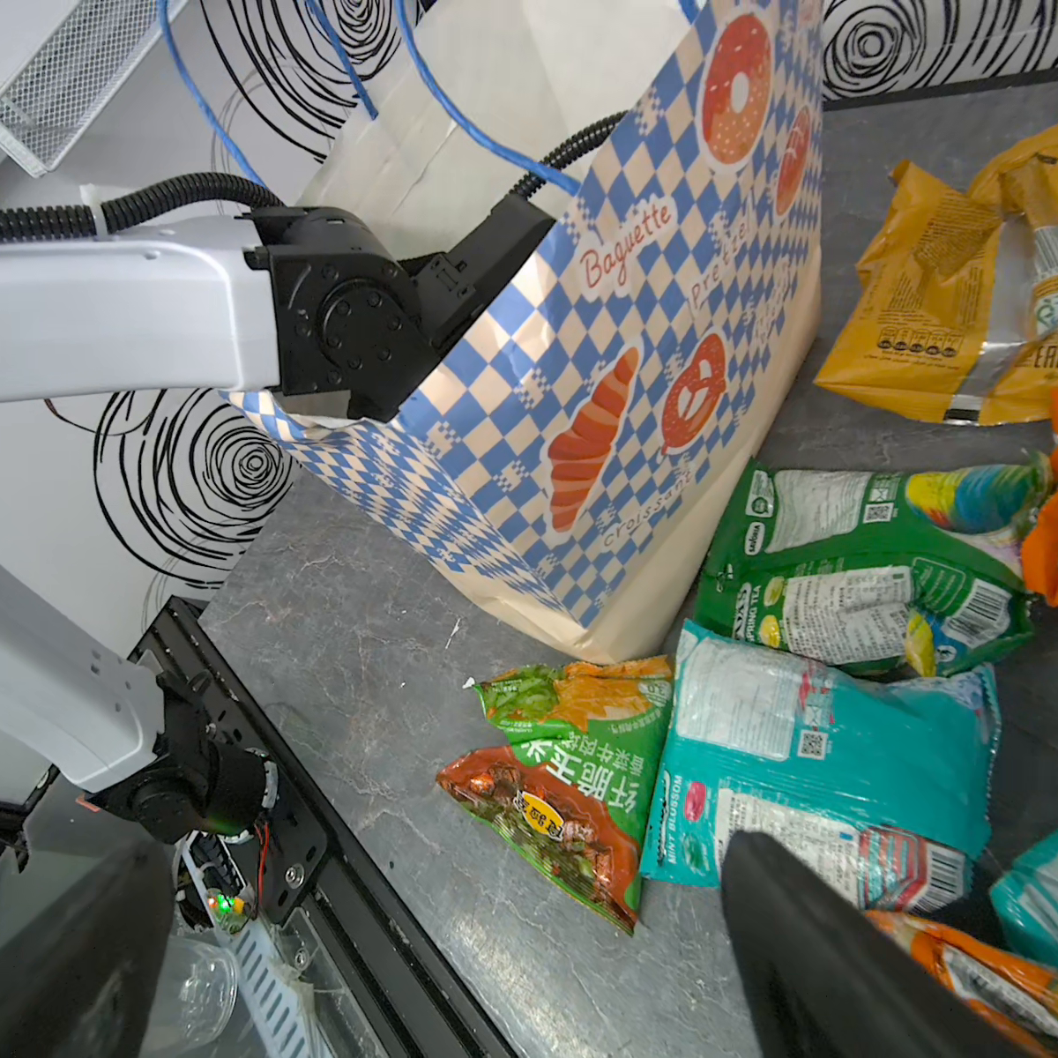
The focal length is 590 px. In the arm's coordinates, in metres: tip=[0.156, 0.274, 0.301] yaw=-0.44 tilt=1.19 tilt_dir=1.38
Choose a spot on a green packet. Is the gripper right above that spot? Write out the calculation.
Green packet: at (853, 567)
Going straight down, the gripper lands at: (750, 959)
Offset right in the picture ≈ 0.105 m
Offset up in the picture ≈ 0.146 m
Picture right, in the arm's axes = (cos(yaw), sin(yaw)) = (cos(-0.44), sin(-0.44)) = (0.905, -0.426)
Picture up, in the arm's axes = (-sin(yaw), cos(yaw)) = (0.426, 0.905)
Move = offset right · picture right + offset up · picture up = 0.105 · (0.905, -0.426) + 0.146 · (0.426, 0.905) = (0.157, 0.087) m
Goal = tip + move = (0.156, 0.274) + (0.157, 0.087) = (0.313, 0.361) m
Distance to move = √(0.157² + 0.087²) = 0.179 m
Lined up (within 0.02 m)? 0.179 ≥ 0.02, so no
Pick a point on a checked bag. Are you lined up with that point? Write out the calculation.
Checked bag: at (624, 413)
Going straight down, the gripper lands at: (750, 959)
Offset right in the picture ≈ 0.032 m, after correcting for the viewing angle (in raw pixels, the point is left of the landing spot)
Offset up in the picture ≈ 0.180 m
Picture right, in the arm's axes = (cos(yaw), sin(yaw)) = (cos(-0.44), sin(-0.44)) = (0.905, -0.426)
Picture up, in the arm's axes = (-sin(yaw), cos(yaw)) = (0.426, 0.905)
Move = offset right · picture right + offset up · picture up = 0.032 · (0.905, -0.426) + 0.180 · (0.426, 0.905) = (0.106, 0.149) m
Goal = tip + move = (0.156, 0.274) + (0.106, 0.149) = (0.262, 0.423) m
Distance to move = √(0.106² + 0.149²) = 0.183 m
Lined up (within 0.02 m)? 0.183 ≥ 0.02, so no
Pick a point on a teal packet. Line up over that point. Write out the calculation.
Teal packet: at (825, 770)
Going straight down, the gripper lands at: (750, 959)
Offset right in the picture ≈ 0.060 m
Offset up in the picture ≈ 0.060 m
Picture right, in the arm's axes = (cos(yaw), sin(yaw)) = (cos(-0.44), sin(-0.44)) = (0.905, -0.426)
Picture up, in the arm's axes = (-sin(yaw), cos(yaw)) = (0.426, 0.905)
Move = offset right · picture right + offset up · picture up = 0.060 · (0.905, -0.426) + 0.060 · (0.426, 0.905) = (0.080, 0.029) m
Goal = tip + move = (0.156, 0.274) + (0.080, 0.029) = (0.236, 0.303) m
Distance to move = √(0.080² + 0.029²) = 0.085 m
Already lined up (within 0.02 m)? 0.085 ≥ 0.02, so no
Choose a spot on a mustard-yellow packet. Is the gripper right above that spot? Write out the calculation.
Mustard-yellow packet: at (972, 302)
Going straight down, the gripper lands at: (750, 959)
Offset right in the picture ≈ 0.215 m
Offset up in the picture ≈ 0.279 m
Picture right, in the arm's axes = (cos(yaw), sin(yaw)) = (cos(-0.44), sin(-0.44)) = (0.905, -0.426)
Picture up, in the arm's axes = (-sin(yaw), cos(yaw)) = (0.426, 0.905)
Move = offset right · picture right + offset up · picture up = 0.215 · (0.905, -0.426) + 0.279 · (0.426, 0.905) = (0.313, 0.161) m
Goal = tip + move = (0.156, 0.274) + (0.313, 0.161) = (0.469, 0.435) m
Distance to move = √(0.313² + 0.161²) = 0.352 m
Lined up (within 0.02 m)? 0.352 ≥ 0.02, so no
